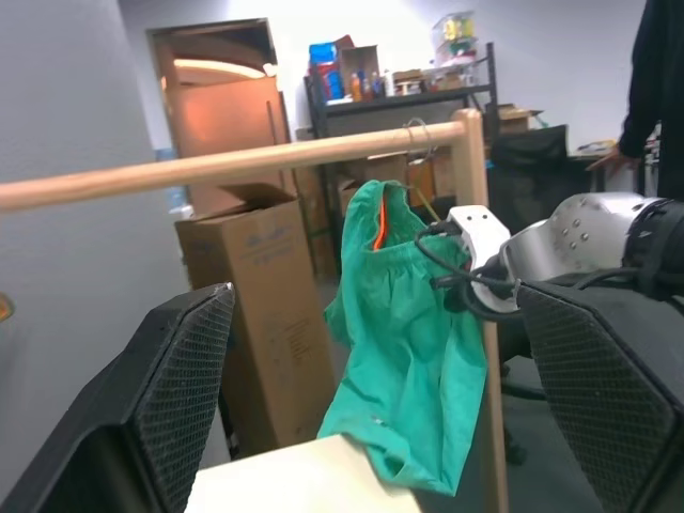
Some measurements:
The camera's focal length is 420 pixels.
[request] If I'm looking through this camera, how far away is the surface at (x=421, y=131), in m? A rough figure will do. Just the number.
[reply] 0.51
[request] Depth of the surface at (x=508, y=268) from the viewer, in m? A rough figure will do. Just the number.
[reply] 0.35
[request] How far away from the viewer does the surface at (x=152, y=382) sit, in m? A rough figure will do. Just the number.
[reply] 0.07
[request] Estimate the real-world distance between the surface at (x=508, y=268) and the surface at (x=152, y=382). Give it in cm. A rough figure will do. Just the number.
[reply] 33
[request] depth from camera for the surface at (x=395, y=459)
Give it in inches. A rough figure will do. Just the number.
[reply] 15
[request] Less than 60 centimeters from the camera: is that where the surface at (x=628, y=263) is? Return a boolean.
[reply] true
